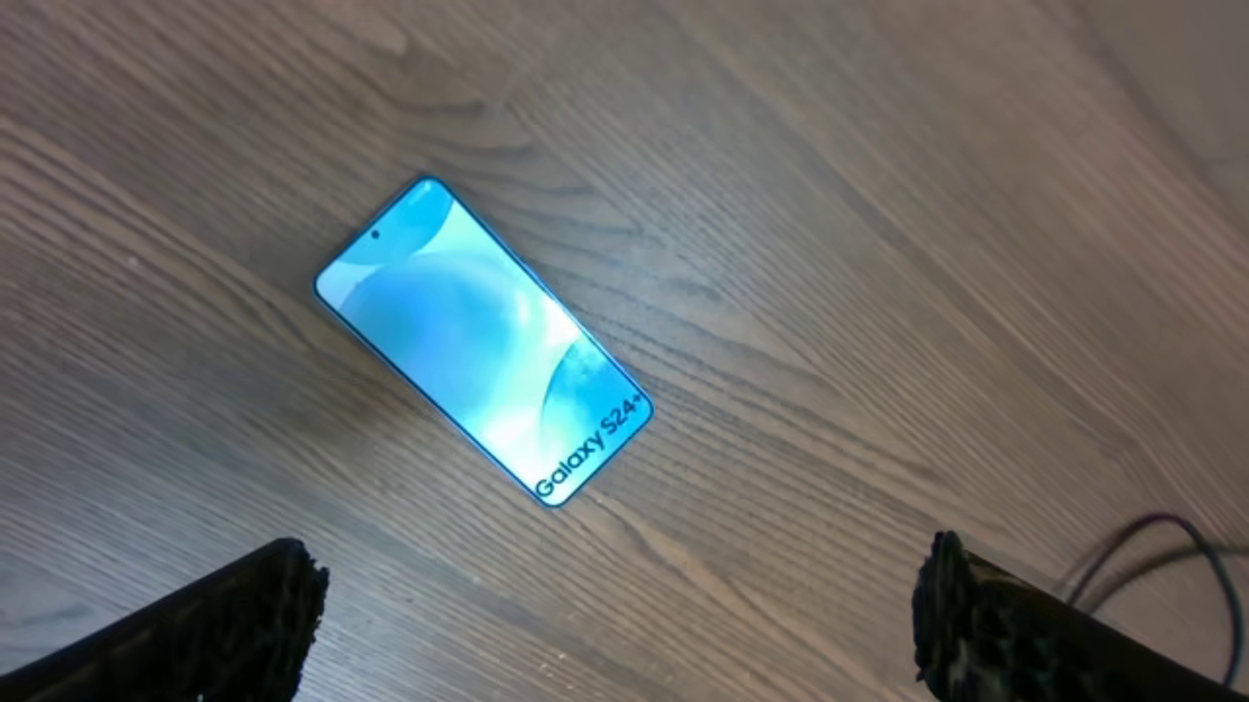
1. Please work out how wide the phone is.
Measured across, the phone comes to 7.4 cm.
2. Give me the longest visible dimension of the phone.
The estimated length of the phone is 15.6 cm.
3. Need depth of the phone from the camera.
The distance between the lens and the phone is 29.6 cm.
